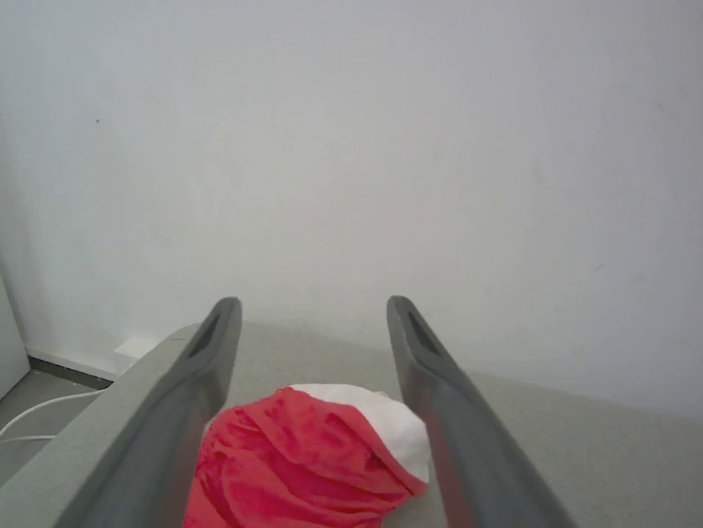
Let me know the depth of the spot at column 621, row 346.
534 mm.
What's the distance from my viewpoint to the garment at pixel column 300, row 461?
213 mm.
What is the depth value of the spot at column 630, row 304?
506 mm.
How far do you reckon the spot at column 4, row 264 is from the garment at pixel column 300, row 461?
907 mm.
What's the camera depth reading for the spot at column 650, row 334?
519 mm.
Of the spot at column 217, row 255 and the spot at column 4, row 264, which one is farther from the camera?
The spot at column 4, row 264.
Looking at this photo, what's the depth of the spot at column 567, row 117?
426 mm.
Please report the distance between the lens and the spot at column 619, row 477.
307 mm.
